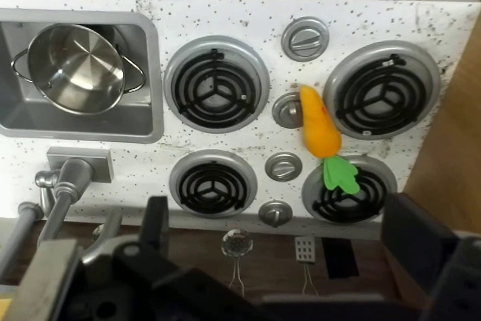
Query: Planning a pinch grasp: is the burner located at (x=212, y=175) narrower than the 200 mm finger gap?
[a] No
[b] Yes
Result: b
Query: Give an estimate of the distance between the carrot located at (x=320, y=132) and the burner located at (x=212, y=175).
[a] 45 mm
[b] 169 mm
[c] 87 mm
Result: b
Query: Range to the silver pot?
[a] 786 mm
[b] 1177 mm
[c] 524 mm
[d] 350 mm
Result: c
